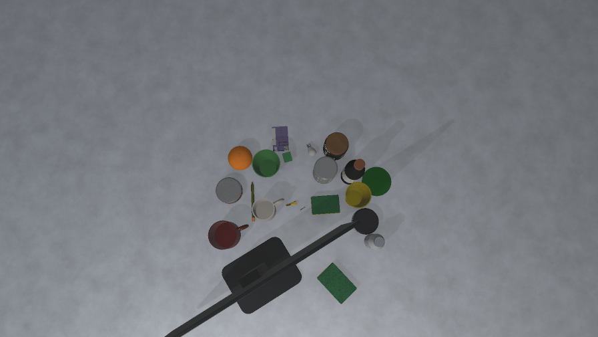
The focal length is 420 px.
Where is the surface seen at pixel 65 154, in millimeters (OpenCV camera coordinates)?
(-788, -46, 1399)

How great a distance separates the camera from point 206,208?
1.374m

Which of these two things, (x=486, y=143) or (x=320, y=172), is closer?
(x=320, y=172)

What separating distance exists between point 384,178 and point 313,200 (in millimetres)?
254

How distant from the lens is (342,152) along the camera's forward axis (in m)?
1.311

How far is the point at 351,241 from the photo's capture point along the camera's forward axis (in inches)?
53.57

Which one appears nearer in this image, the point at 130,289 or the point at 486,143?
the point at 130,289

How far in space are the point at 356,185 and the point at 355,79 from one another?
0.388 metres

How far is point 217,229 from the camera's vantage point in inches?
53.53

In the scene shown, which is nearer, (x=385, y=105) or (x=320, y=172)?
(x=320, y=172)

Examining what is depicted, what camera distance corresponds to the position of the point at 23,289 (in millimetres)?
1328

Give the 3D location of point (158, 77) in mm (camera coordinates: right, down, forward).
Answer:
(-489, -317, 1446)

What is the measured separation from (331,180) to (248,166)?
10.91 inches

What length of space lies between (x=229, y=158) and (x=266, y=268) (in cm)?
36.9

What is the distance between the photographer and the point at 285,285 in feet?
4.353

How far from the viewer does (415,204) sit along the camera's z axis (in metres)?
1.382

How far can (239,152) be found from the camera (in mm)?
1332

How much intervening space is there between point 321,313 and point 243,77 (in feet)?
2.730

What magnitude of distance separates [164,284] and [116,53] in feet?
2.670

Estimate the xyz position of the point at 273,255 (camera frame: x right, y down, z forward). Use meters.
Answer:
(-0.083, 0.279, 1.342)

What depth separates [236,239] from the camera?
1.274 meters
